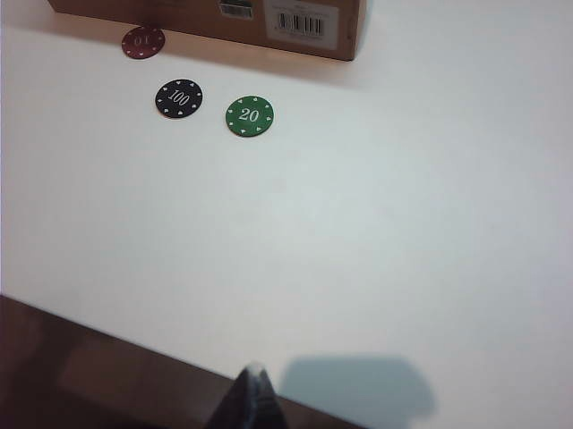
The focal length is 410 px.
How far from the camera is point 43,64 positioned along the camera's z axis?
1.196ft

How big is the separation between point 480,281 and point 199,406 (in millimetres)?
189

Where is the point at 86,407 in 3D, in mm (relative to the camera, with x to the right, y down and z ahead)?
(-121, 115, 241)

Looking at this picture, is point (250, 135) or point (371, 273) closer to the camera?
point (371, 273)

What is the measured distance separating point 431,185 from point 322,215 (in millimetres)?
81

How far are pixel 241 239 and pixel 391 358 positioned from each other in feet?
0.406

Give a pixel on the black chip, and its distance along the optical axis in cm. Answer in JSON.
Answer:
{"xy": [179, 98], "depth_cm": 33.7}

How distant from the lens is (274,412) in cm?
8.1

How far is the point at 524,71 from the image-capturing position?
1.078 feet

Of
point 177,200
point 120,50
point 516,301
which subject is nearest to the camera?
point 516,301

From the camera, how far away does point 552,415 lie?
227 millimetres

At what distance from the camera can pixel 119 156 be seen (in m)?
0.318

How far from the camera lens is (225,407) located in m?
0.083

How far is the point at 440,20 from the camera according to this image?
1.174ft

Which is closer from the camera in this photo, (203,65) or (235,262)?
(235,262)

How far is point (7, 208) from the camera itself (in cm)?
30.4

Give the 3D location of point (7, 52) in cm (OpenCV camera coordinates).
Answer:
(-26.2, -14.9, 37.5)

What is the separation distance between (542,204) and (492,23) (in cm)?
17.3

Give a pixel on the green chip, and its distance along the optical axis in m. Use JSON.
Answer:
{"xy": [250, 116], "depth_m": 0.325}
